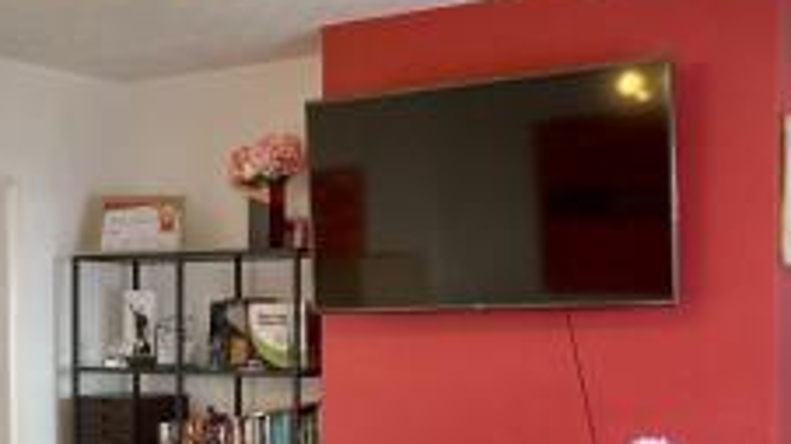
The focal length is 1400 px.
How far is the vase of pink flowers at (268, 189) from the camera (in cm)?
461.3
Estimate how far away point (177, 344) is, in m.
5.016
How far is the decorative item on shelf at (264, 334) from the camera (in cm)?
465.6
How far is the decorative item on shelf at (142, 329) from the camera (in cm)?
500.8
